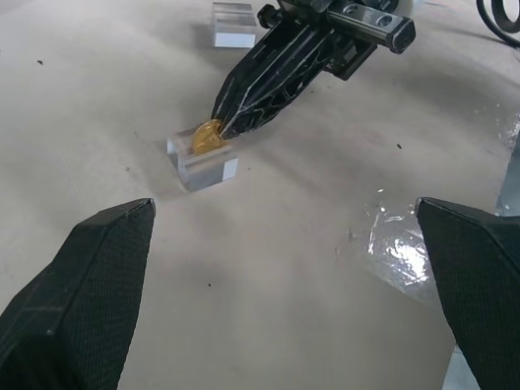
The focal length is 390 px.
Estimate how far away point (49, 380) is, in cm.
5.8
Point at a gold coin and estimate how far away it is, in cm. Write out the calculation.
Pixel: (207, 139)
Endpoints: (192, 142), (218, 133)
Apparent size = sqrt((218 - 192)^2 + (142 - 133)^2) = 28 px
Physical size ≈ 1.5 cm
Distance from the camera = focal length * physical size / apparent size = 390 * 1.5 / 28 = 20.9 cm
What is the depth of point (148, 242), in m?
0.10
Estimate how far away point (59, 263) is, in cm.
6.8
